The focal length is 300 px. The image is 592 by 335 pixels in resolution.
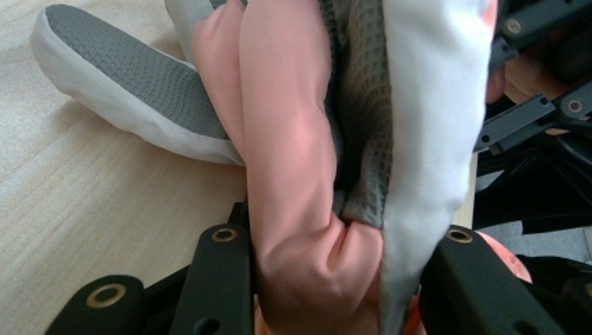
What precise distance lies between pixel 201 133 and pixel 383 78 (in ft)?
0.172

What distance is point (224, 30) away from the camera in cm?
7.3

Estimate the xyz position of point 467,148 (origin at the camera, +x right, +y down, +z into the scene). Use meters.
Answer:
(0.035, -0.004, 0.061)

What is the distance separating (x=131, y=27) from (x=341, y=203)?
0.399 ft

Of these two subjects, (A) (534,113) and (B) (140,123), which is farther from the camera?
(A) (534,113)

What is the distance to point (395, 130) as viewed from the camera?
6.0cm

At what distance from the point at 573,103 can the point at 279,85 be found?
15.5 centimetres

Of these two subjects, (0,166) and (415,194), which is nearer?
(415,194)

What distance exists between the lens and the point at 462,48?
2.11 inches

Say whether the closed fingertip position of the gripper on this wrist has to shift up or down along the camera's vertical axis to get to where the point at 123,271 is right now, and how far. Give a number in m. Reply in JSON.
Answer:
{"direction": "down", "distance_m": 0.028}

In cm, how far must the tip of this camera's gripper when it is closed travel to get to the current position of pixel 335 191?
3.8

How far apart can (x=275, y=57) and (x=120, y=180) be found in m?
0.081

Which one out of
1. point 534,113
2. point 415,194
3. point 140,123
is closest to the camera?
point 415,194

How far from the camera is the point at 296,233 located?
6.6cm

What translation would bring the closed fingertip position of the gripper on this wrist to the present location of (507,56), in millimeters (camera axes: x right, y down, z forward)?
(87, -58, 23)

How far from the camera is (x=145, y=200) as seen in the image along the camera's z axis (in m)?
0.113

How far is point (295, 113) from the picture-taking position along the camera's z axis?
0.064m

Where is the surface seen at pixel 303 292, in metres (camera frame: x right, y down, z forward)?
(0.002, 0.027, 0.066)

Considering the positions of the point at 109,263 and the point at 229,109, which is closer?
the point at 229,109

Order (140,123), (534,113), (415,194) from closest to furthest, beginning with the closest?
(415,194) → (140,123) → (534,113)

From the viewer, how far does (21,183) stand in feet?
0.311

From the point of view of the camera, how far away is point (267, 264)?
69 mm

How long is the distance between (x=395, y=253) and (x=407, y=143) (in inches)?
0.97

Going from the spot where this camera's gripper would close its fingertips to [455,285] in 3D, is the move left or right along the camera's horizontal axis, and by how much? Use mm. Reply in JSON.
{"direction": "right", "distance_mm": 21}

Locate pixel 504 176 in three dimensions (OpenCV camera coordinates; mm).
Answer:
(284, 12, 410)

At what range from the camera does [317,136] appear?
65 mm

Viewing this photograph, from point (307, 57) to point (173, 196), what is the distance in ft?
0.272
